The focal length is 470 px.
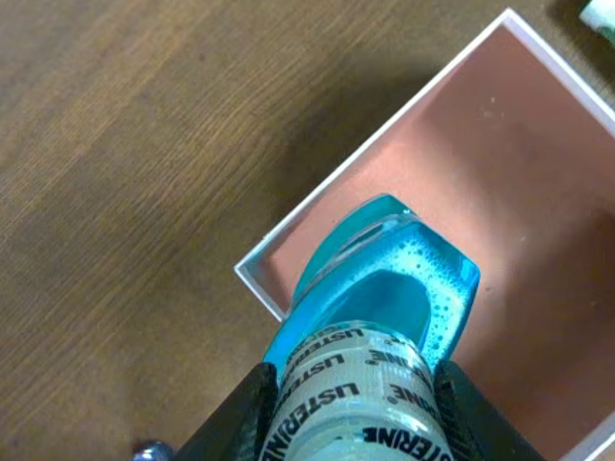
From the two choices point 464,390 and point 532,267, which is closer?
point 464,390

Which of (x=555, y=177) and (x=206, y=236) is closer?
(x=555, y=177)

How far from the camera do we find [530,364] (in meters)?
0.304

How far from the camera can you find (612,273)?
29.4 cm

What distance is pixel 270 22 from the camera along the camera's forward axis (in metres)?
0.334

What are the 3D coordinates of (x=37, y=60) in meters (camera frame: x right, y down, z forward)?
(-0.196, -0.125, 0.360)

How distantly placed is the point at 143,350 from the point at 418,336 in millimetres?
286

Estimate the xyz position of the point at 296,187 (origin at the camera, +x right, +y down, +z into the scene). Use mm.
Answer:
(-7, -30, 330)

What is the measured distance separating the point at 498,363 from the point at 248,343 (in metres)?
0.175

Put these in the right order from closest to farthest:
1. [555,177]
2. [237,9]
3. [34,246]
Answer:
[555,177], [237,9], [34,246]

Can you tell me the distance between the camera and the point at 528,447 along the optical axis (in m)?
0.059

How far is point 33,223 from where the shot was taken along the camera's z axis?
0.361 meters

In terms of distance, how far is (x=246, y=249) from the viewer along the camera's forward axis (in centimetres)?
33.6

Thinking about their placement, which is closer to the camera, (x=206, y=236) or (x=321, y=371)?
(x=321, y=371)

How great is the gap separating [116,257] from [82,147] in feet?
0.276

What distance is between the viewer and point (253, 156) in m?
0.335

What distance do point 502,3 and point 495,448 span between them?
1.091 feet

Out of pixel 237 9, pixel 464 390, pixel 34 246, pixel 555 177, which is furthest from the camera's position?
pixel 34 246

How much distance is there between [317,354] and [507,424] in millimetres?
35

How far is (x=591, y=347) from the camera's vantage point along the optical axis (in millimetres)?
287

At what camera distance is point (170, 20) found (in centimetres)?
34.5

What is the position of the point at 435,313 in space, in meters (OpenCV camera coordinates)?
(0.032, 0.020, 0.112)

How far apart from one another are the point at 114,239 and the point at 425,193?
0.738ft
